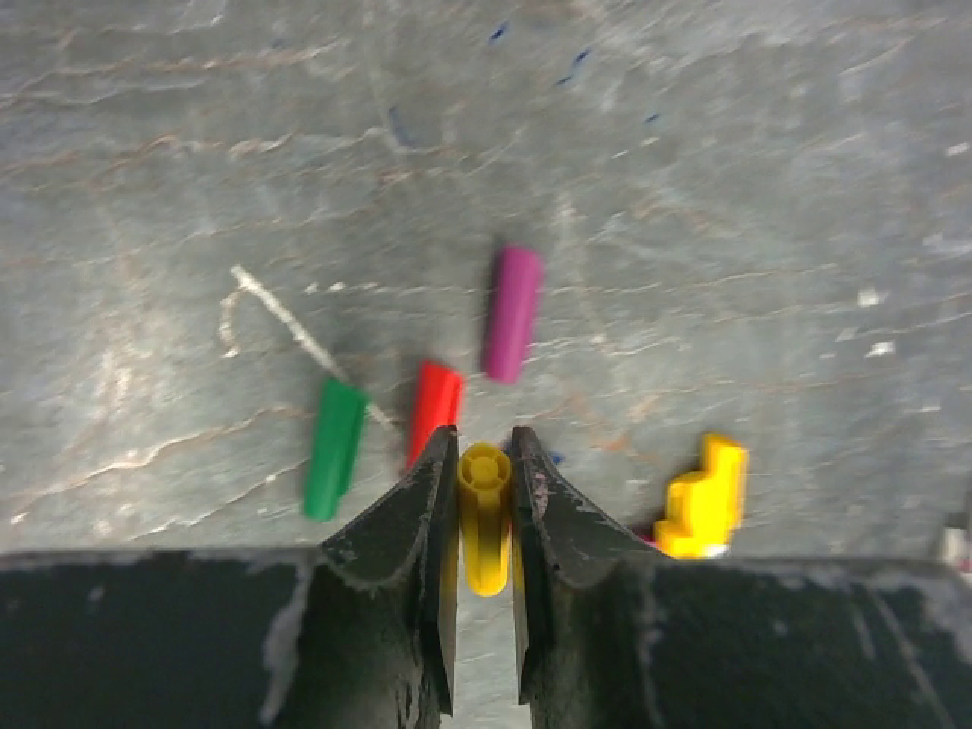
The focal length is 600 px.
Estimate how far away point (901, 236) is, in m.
0.25
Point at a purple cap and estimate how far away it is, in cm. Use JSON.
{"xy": [521, 266], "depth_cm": 18.0}
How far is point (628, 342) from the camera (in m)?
0.21
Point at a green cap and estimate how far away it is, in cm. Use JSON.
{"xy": [342, 401], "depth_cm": 16.9}
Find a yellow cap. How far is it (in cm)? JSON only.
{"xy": [483, 463], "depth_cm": 12.9}
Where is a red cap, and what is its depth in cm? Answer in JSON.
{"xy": [441, 383], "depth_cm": 17.7}
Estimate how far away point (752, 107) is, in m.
0.21
